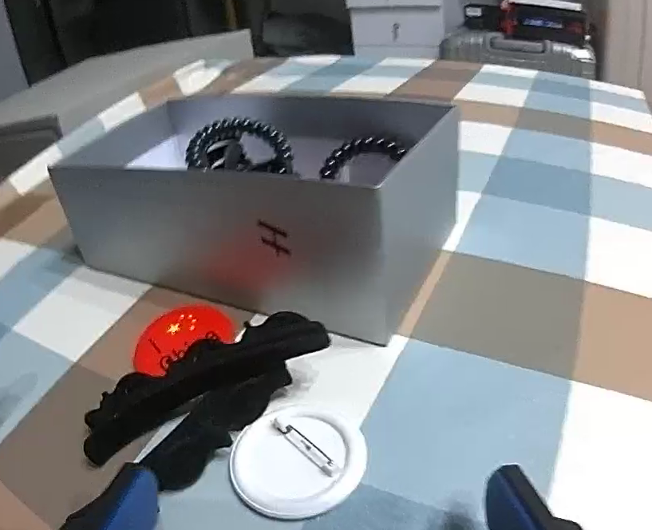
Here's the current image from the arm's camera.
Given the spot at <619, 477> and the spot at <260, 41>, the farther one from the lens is the spot at <260, 41>.
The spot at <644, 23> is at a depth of 1182 mm.
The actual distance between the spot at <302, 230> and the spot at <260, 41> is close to 2064 mm.
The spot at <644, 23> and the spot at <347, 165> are 1546 mm apart.
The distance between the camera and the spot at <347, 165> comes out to 251 mm.
